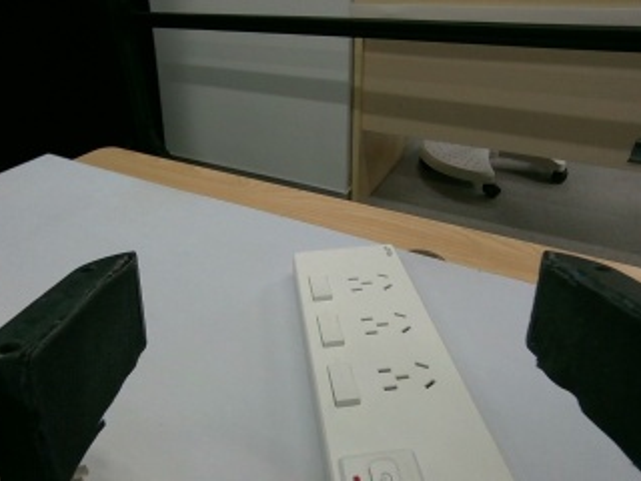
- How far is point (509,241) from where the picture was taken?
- Its depth is about 45.6 centimeters.
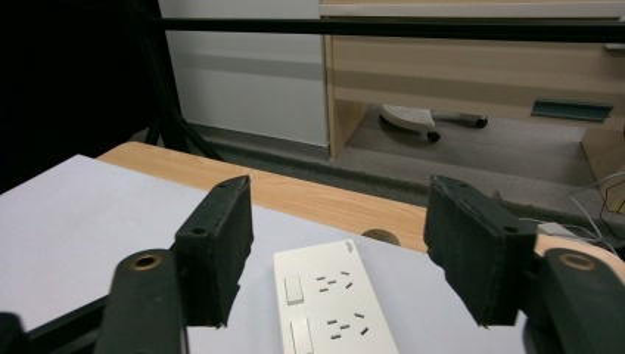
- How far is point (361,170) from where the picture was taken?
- Its depth is about 159.4 centimeters.
